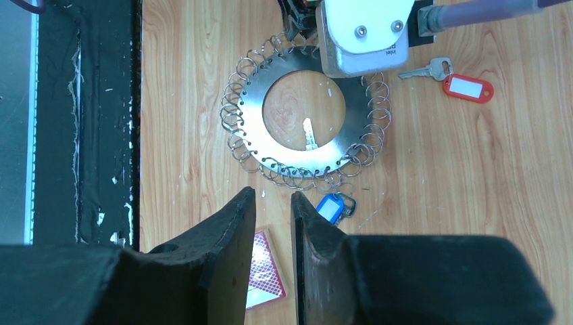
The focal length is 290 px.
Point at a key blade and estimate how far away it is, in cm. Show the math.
Location: (309, 135)
Edges: (305, 119), (312, 150)
Apparent size = √((312 − 305)² + (150 − 119)²) = 32 px
Physical size ≈ 3.3 cm
Depth = focal length × physical size / apparent size = 290 × 3.3 / 32 = 29.9 cm
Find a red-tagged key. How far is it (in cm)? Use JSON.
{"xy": [468, 87], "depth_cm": 28.3}
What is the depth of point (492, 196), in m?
0.275
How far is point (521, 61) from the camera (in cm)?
28.4
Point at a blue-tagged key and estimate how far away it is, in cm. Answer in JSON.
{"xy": [329, 207], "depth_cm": 28.6}
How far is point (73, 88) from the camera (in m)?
0.334
